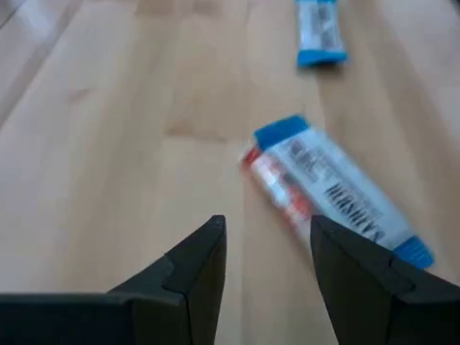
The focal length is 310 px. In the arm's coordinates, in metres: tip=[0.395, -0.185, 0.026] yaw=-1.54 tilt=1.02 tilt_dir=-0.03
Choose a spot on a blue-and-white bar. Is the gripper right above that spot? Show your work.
Blue-and-white bar: pixel (335, 193)
Spot straight below the gripper: (259, 260)
Gap right in the image ≈ 0.035 m
Gap up in the image ≈ 0.029 m
Image right, in the arm's axes = (cos(yaw), sin(yaw)) = (cos(-1.54), sin(-1.54)) = (0.031, -1.000)
Image up, in the arm's axes = (-sin(yaw), cos(yaw)) = (1.000, 0.031)
Move = gap right × image right + gap up × image up = 0.035 × (0.031, -1.000) + 0.029 × (1.000, 0.031) = (0.030, -0.034) m
New position = tip + move = (0.395, -0.185) + (0.030, -0.034) = (0.425, -0.219) m
Length of the move = √(0.030² + (-0.034)²) = 0.045 m
Lined up (within 0.02 m)? 0.045 ≥ 0.02, so no
